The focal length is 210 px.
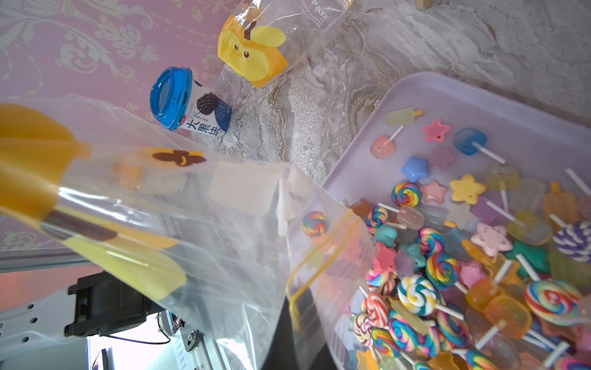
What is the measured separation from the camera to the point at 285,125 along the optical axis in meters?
0.32

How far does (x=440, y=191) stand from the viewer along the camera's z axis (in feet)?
0.63

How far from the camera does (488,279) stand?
0.508 feet

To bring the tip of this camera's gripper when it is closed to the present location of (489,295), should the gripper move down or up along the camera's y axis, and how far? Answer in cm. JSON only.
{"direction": "down", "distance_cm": 2.6}

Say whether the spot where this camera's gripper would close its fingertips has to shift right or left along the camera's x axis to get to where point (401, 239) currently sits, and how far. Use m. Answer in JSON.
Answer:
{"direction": "right", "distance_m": 0.100}

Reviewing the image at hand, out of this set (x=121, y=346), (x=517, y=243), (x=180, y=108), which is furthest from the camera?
(x=121, y=346)

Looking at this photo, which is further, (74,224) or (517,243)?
(517,243)

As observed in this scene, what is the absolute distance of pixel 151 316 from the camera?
463 mm

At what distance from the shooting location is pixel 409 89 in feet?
0.73

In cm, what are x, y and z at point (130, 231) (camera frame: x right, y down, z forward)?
(-6.9, 1.9, 8.6)

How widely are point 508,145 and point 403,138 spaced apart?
0.08m

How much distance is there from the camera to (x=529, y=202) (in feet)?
0.52

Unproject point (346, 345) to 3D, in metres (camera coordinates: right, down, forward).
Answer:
(0.054, 0.163, 0.221)

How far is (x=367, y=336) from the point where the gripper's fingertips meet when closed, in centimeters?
14.6

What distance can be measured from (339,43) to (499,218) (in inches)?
10.34

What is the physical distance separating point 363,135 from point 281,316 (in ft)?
0.68

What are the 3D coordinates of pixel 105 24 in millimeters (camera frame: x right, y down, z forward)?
(-338, -259, 367)

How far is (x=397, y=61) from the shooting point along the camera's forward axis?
24.0 centimetres

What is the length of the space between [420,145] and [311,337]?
20.4 centimetres

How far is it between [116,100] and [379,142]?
523 millimetres

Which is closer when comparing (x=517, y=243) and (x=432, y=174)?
(x=517, y=243)

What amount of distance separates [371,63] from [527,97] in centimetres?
14.8

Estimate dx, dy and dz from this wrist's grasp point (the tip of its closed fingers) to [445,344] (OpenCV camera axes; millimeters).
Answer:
(116, 67, 66)

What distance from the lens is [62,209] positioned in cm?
7.8

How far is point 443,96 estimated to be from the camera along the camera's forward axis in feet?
0.67

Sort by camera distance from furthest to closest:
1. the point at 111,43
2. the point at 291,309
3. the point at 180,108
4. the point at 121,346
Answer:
the point at 121,346 > the point at 111,43 > the point at 180,108 > the point at 291,309

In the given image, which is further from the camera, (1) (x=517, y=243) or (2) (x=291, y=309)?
(1) (x=517, y=243)
